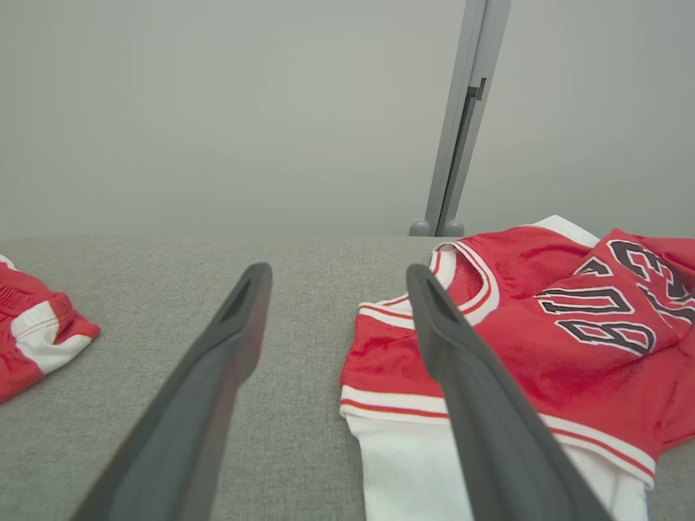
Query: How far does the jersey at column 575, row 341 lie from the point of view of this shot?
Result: About 21.0 cm from the camera.
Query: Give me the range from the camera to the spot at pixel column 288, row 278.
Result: 31.4 cm.
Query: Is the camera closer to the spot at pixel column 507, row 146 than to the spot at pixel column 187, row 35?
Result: Nope.
